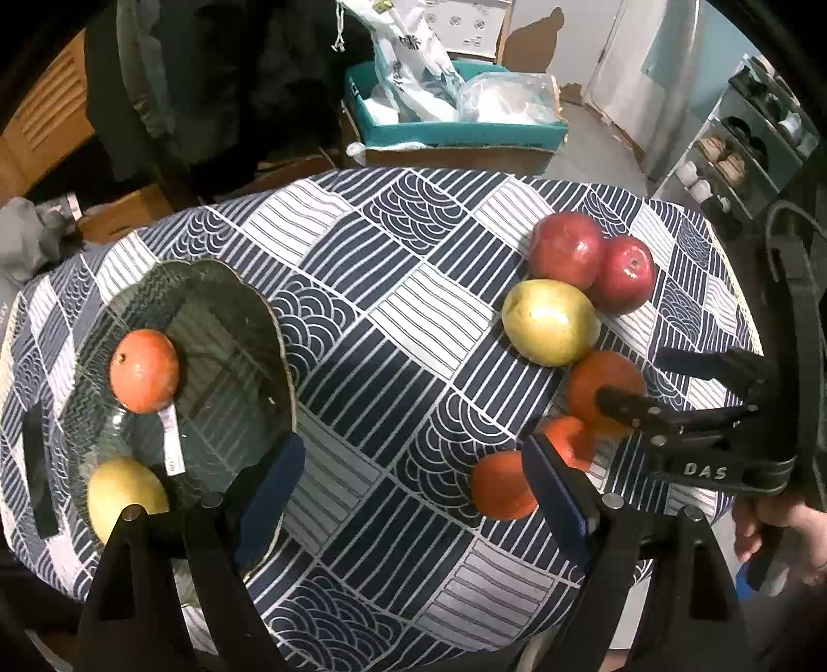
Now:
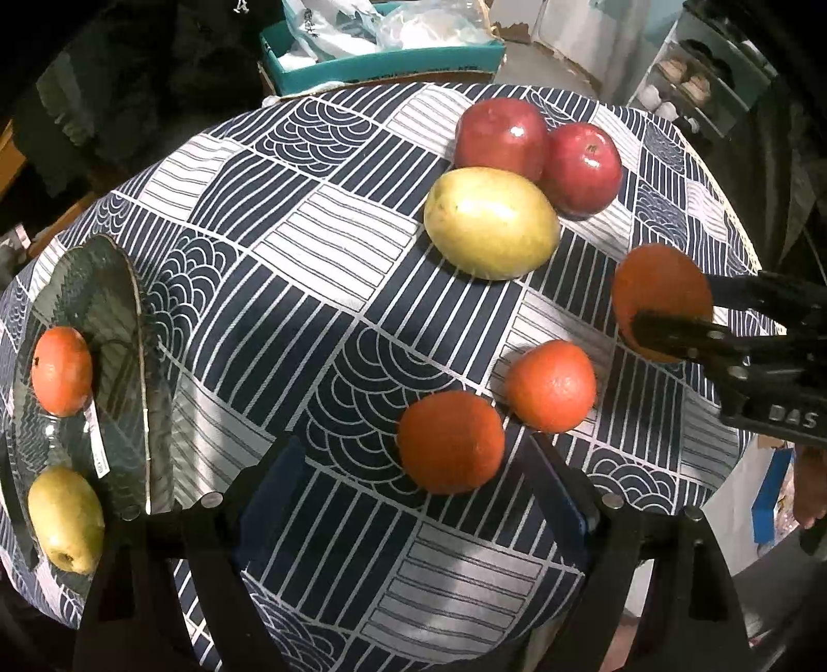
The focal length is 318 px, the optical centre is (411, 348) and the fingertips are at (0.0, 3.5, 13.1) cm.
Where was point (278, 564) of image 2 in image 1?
[364, 565]
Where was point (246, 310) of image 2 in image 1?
[363, 364]
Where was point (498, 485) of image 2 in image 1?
[531, 516]
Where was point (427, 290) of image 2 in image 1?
[497, 368]
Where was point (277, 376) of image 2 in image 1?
[387, 422]
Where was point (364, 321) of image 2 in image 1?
[453, 388]
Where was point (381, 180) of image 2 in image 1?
[469, 266]
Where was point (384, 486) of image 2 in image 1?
[454, 510]
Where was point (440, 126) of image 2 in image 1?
[517, 222]
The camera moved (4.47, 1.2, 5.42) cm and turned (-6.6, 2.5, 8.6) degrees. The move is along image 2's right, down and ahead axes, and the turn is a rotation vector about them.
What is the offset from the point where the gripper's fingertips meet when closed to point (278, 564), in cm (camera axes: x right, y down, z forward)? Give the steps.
In image 1: (364, 565)
Lens distortion: too large to triangulate
Estimated depth ≈ 11.4 cm
Right of the camera ≈ -6.2 cm
Down from the camera ≈ 10.1 cm
From the fingertips = (right, down, depth) − fingertips = (-6.2, 10.1, 11.4) − (0.0, 3.5, 13.1) = (-6.2, 6.6, -1.7) cm
Between the fingers? no
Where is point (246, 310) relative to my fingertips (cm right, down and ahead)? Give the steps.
In image 1: (363, 364)
Lens distortion: too large to triangulate
Estimated depth ≈ 14.6 cm
Right of the camera ≈ -8.4 cm
Down from the camera ≈ -1.9 cm
From the fingertips = (right, down, depth) − fingertips = (-8.4, -1.9, 14.6) − (0.0, 3.5, 13.1) = (-8.4, -5.4, 1.5) cm
Between the fingers? no
